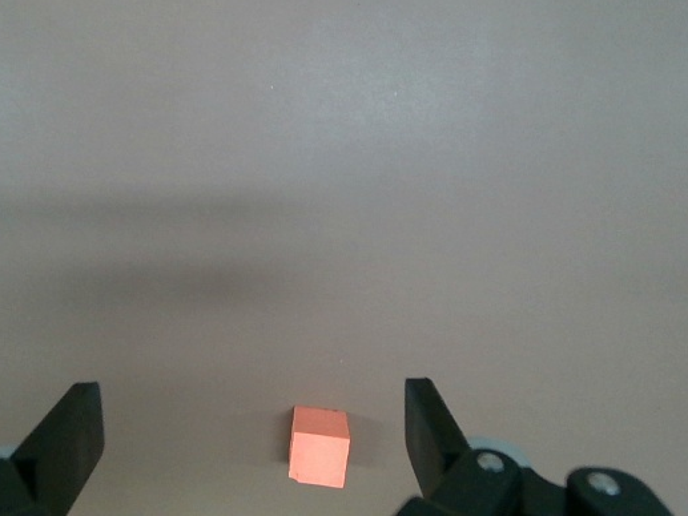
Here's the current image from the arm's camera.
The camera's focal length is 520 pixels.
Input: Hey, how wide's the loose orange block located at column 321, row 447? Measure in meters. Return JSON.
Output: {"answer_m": 0.07}
